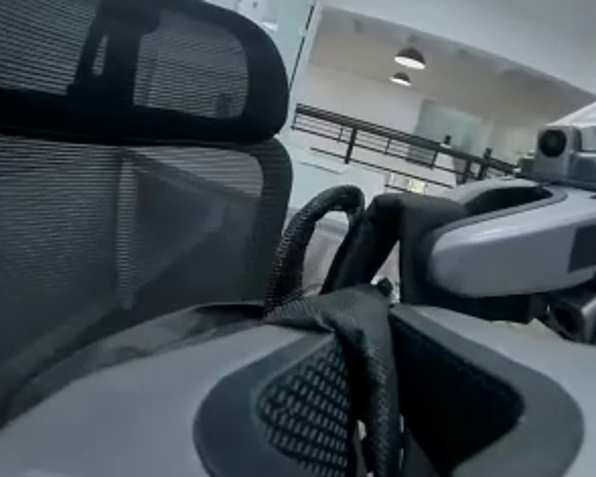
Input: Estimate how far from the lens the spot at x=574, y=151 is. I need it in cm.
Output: 12.2 cm.
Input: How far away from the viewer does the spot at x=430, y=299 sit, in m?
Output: 0.110 m.
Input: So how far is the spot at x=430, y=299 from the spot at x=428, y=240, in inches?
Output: 0.9 in.
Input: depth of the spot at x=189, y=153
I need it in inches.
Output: 15.3 in.
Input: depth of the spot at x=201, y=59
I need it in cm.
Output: 30.3 cm.
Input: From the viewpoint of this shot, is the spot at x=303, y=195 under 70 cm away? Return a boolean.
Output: False
